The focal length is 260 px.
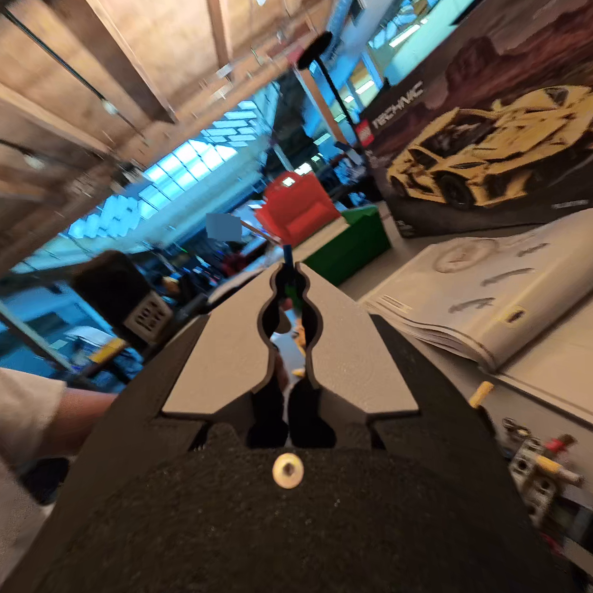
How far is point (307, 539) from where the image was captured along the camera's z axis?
42mm

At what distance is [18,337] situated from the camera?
469.1 centimetres

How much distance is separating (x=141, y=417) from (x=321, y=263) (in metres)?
0.525

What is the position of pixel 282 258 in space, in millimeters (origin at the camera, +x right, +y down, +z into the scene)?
(-62, -159, 1088)

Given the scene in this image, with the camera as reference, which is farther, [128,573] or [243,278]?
[243,278]

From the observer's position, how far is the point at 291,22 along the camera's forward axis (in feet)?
13.258

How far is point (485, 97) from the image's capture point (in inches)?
12.35

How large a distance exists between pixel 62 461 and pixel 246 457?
8.259 feet

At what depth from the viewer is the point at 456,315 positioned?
26.0cm

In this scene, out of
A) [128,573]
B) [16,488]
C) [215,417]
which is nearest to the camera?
[128,573]

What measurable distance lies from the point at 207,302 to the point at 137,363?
5.055 meters

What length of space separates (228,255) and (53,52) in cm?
261.4

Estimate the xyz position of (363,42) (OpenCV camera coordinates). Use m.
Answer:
(1.213, -4.619, 4.666)

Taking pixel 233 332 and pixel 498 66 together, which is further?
pixel 498 66

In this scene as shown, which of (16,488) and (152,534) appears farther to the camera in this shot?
(16,488)

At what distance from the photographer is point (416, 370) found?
0.246 ft

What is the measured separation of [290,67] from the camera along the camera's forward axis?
180.28 inches

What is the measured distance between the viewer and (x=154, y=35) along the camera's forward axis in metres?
3.079

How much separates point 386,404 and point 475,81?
0.424 m

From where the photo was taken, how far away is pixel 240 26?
3.785m

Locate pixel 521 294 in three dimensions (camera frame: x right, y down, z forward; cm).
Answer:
(19.7, -0.2, 23.0)

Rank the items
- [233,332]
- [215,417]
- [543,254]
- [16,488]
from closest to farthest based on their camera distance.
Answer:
[215,417] < [233,332] < [543,254] < [16,488]

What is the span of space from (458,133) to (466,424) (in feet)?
1.431
